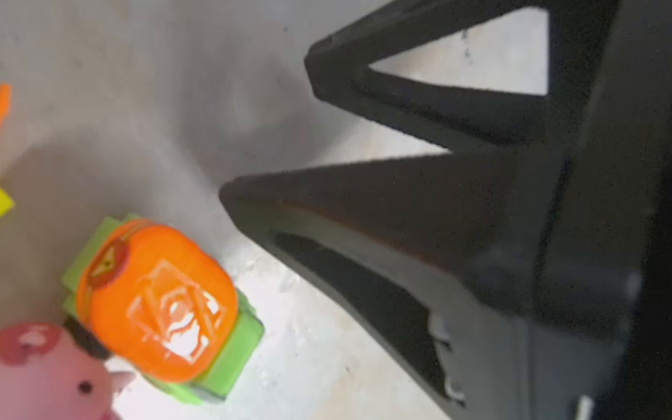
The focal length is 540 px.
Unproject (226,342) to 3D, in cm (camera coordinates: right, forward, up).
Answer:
(-2.2, 10.3, -2.4)

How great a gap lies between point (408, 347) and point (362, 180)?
0.040 m

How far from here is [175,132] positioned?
0.128 meters

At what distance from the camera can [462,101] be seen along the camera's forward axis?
5.27 inches

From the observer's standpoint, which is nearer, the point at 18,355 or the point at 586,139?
the point at 586,139

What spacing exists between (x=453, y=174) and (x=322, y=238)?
24 mm

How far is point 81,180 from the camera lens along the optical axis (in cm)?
11.5

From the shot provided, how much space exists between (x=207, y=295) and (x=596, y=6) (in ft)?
0.279

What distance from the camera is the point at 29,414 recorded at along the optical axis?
9.0cm

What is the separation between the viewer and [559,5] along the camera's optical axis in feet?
0.345

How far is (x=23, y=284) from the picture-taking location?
0.109m

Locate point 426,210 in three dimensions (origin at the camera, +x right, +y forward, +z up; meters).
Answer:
(0.011, 0.073, 0.000)

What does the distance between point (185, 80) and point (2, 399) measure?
77mm

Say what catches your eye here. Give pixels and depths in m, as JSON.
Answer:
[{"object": "orange-topped truck", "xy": [162, 311], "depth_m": 0.092}]

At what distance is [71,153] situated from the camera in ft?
0.370

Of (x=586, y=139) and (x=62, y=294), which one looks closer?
(x=586, y=139)

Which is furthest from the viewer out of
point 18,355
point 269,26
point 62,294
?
point 269,26

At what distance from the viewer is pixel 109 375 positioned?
0.102 meters
